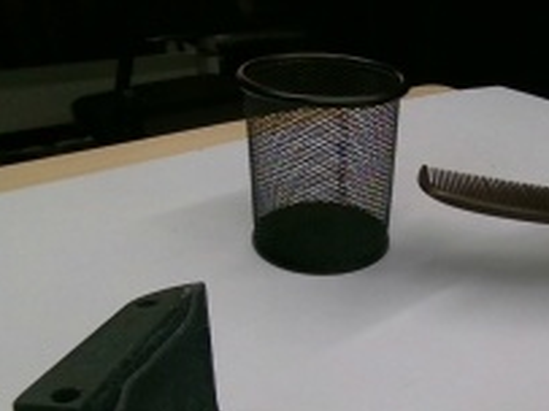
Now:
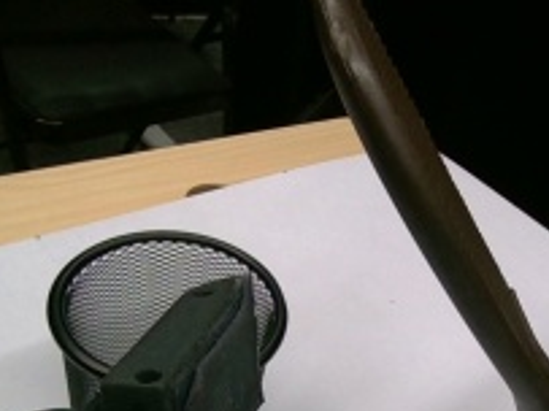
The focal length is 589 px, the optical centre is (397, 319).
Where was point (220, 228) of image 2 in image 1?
hidden
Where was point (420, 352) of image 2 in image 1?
hidden
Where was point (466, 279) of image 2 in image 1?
moved
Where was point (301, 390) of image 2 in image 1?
[425, 215]
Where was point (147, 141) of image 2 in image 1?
hidden
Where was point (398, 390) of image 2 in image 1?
hidden
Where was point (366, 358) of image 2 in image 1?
hidden
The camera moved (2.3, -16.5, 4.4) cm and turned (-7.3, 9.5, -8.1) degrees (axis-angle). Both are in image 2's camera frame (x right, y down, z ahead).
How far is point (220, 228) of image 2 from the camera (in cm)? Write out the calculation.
Match in image 1: hidden, so can't triangulate
Depth by eye ≈ 42.8 cm
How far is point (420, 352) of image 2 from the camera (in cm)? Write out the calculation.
Match in image 1: hidden, so can't triangulate
Depth by eye ≈ 39.9 cm
